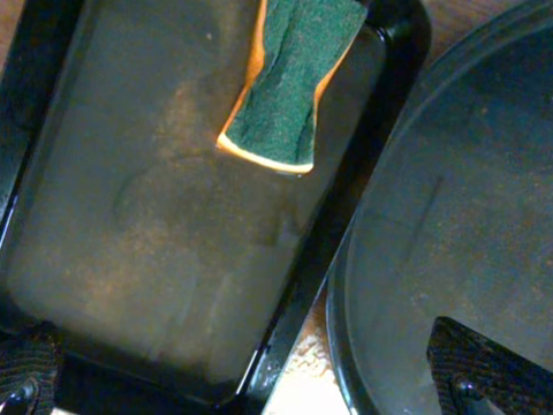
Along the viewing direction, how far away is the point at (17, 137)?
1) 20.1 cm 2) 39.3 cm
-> 1
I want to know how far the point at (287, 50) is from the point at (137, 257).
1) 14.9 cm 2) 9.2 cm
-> 1
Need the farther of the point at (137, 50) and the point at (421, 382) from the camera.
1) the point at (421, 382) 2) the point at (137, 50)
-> 1
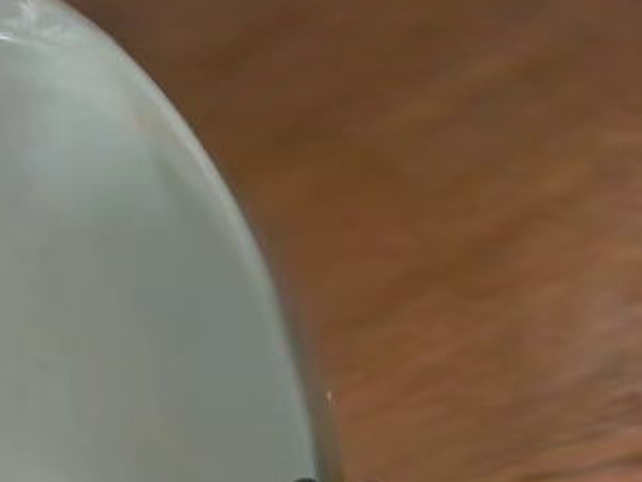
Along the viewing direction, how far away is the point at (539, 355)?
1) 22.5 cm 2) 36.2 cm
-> 1
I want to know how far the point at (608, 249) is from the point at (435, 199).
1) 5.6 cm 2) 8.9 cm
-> 1
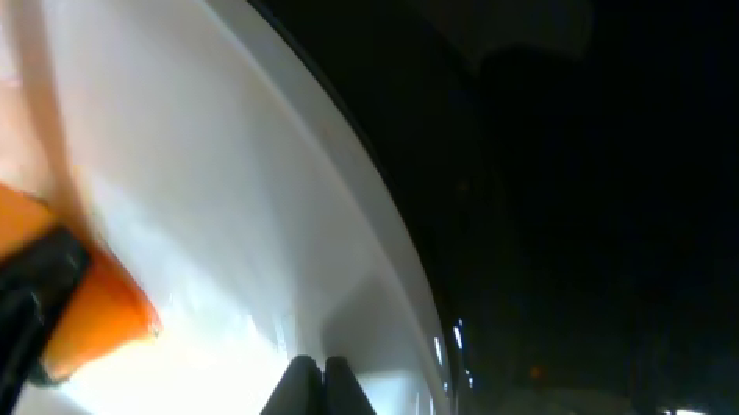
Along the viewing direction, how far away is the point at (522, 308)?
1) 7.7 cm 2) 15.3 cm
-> 1
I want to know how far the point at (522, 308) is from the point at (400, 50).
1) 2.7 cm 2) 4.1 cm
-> 2
